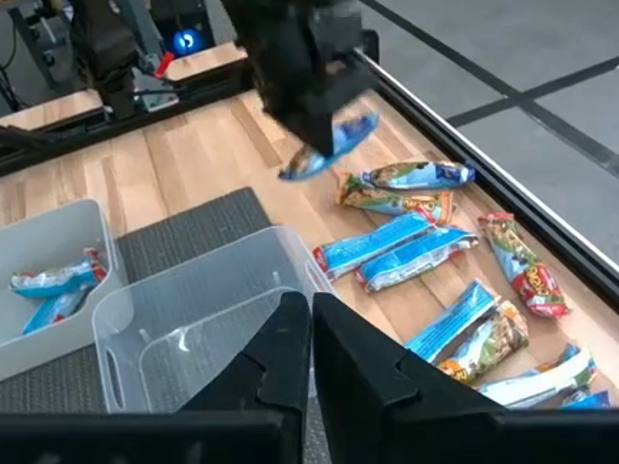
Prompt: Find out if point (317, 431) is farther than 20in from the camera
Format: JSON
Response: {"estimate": false}

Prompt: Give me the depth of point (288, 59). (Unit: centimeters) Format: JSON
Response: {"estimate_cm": 40.6}

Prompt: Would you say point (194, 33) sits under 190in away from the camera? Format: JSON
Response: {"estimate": true}

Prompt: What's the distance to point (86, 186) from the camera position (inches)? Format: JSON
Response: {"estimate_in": 25.1}

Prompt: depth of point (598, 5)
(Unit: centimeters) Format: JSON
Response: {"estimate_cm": 259.7}

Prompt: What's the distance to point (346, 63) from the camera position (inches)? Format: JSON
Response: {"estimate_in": 15.9}

